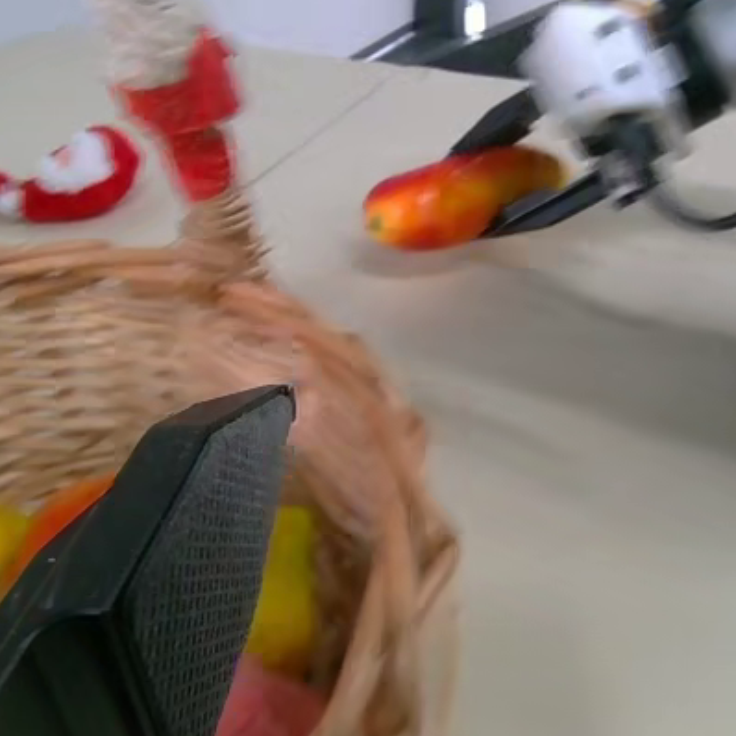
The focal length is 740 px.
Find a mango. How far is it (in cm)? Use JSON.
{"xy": [453, 198], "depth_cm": 35.4}
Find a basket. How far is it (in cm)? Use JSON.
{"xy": [102, 339], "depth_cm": 21.1}
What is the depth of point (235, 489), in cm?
8.3
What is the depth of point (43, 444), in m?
0.231
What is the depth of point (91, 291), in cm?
20.2
